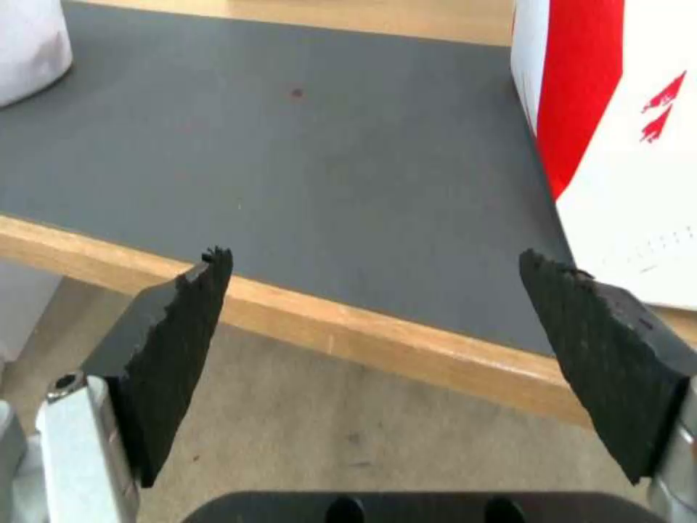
How much farther into the scene does pixel x=290, y=153 lie than pixel x=120, y=214? Round it.
Answer: Roughly 5 cm.
Depth of pixel x=634, y=373 from the viewer? Round it.
Answer: Roughly 8 cm.
What is the distance between the camera and pixel x=534, y=360? Round it.
Answer: Roughly 20 cm.
